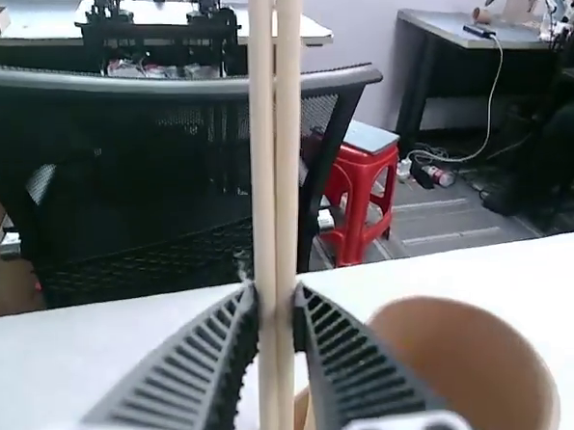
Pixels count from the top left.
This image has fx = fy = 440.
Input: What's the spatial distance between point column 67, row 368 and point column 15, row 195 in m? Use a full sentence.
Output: The straight-line distance between point column 67, row 368 and point column 15, row 195 is 0.214 m.
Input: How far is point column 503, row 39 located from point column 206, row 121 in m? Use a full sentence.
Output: Taking depth into account, point column 503, row 39 and point column 206, row 121 are 1.259 m apart.
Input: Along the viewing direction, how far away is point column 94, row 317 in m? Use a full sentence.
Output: Relative to the camera, point column 94, row 317 sits at a depth of 0.356 m.
